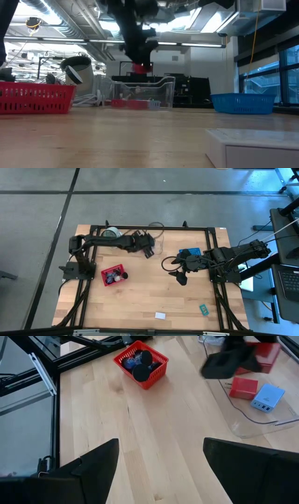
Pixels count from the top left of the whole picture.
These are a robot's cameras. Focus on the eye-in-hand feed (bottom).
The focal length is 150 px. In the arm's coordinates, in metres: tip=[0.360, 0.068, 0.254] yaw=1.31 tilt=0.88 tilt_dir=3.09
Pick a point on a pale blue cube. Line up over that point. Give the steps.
Pale blue cube: at (268, 397)
Where the gripper would land: (182, 482)
Offset right in the picture ≈ 0.217 m
Offset up in the picture ≈ 0.179 m
Picture right, in the arm's axes = (cos(yaw), sin(yaw)) = (cos(1.31), sin(1.31)) = (0.258, 0.966)
Picture up, in the arm's axes = (-sin(yaw), cos(yaw)) = (-0.966, 0.258)
Move = offset right × picture right + offset up × picture up = 0.217 × (0.258, 0.966) + 0.179 × (-0.966, 0.258) = (-0.117, 0.256) m
Target = tip + move = (0.360, 0.068) + (-0.117, 0.256) = (0.243, 0.324) m
Distance to move = √((-0.117)² + 0.256²) = 0.281 m
Lined up before moving (within 0.02 m)? 0.281 ≥ 0.02, so no
